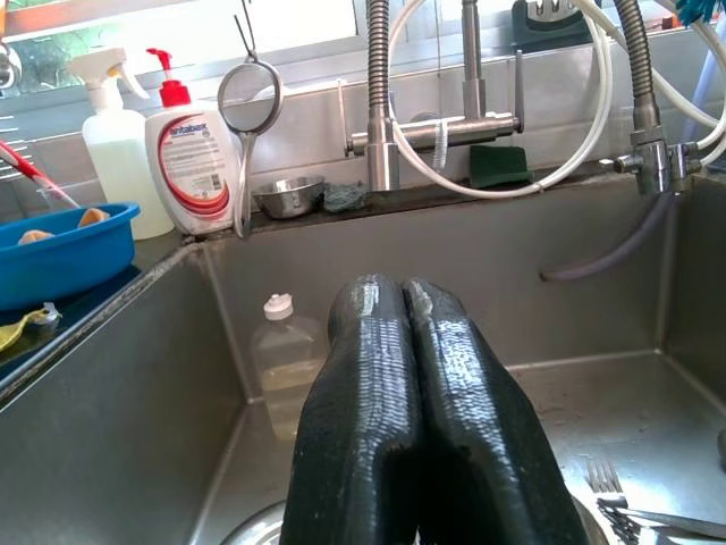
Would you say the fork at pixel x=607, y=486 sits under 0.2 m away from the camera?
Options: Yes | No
No
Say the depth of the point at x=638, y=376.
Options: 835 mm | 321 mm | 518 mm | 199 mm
518 mm
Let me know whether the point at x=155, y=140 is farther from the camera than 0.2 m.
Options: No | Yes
Yes
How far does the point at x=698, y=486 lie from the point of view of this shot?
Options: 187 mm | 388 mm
388 mm
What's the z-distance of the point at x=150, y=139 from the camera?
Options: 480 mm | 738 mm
480 mm
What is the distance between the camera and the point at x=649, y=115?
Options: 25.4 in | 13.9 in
13.9 in
